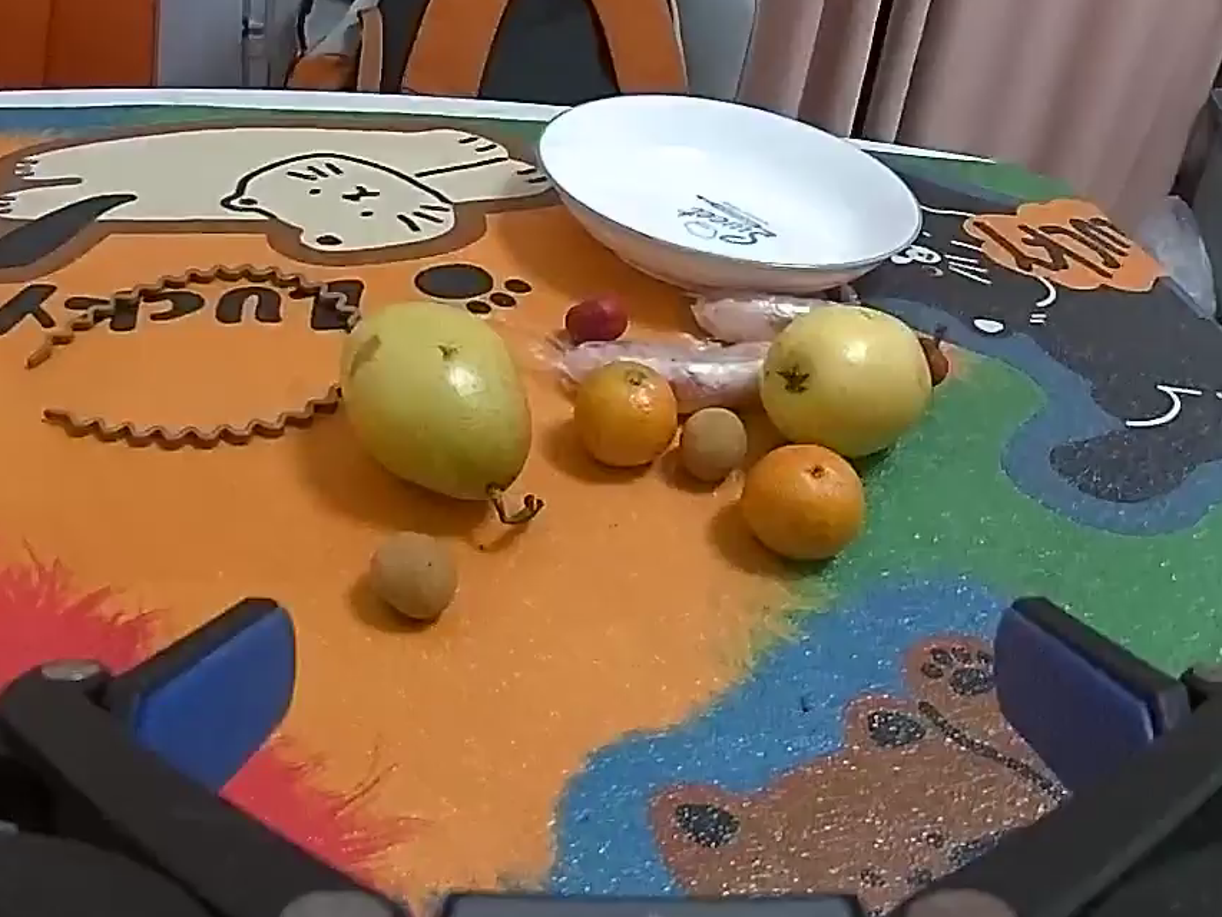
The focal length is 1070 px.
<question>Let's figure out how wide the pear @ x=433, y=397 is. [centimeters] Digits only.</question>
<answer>6.2</answer>
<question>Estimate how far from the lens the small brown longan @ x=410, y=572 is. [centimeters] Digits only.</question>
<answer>32.1</answer>
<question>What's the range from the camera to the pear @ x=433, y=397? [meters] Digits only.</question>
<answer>0.346</answer>
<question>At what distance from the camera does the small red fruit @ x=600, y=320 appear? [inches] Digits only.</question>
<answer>18.2</answer>
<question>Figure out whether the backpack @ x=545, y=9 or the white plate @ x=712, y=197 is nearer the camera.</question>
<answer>white plate</answer>
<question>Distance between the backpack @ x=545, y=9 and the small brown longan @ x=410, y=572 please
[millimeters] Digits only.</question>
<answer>710</answer>
